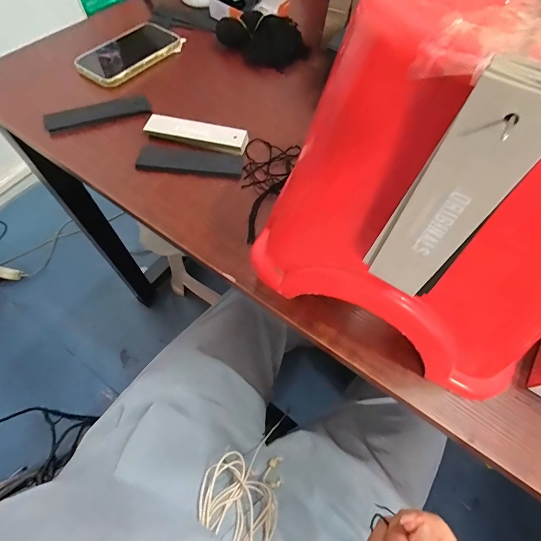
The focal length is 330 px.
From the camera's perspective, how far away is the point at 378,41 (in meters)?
0.171

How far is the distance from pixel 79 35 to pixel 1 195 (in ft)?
3.313

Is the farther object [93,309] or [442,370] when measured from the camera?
[93,309]

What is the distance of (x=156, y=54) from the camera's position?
0.502 metres

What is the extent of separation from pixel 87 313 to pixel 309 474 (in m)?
0.952

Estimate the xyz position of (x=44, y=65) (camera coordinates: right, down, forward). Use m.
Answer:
(-0.340, -0.310, 0.492)

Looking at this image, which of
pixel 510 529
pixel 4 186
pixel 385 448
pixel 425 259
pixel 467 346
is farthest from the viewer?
pixel 4 186

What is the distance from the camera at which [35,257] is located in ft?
3.832

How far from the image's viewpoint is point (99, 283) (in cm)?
109.7

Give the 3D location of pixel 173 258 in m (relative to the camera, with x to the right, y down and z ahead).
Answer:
(-0.308, -0.039, 1.035)

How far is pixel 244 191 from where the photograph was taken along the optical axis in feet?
1.266

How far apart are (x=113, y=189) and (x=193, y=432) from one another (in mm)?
308

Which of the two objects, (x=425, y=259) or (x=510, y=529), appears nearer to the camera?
(x=425, y=259)

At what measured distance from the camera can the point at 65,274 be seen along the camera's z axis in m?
1.115

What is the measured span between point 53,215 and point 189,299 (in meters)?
0.650

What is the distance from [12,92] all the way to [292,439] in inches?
24.82

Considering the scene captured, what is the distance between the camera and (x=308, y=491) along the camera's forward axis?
0.401m

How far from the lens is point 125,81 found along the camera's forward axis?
0.482 m

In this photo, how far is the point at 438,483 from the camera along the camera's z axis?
0.850 m

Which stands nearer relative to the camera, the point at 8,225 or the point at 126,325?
the point at 126,325

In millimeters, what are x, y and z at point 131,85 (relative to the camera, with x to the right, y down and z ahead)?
(-210, -280, 495)

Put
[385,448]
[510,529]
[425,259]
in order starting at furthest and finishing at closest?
1. [510,529]
2. [385,448]
3. [425,259]

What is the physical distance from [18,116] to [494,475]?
1.254 metres
